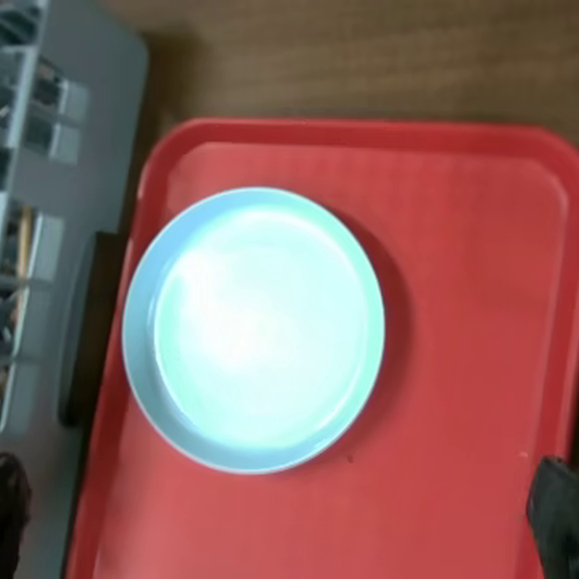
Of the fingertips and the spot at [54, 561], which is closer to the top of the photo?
the fingertips

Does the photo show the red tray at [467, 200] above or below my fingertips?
above

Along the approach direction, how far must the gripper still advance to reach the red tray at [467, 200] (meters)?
0.243 meters

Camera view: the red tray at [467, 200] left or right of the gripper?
right

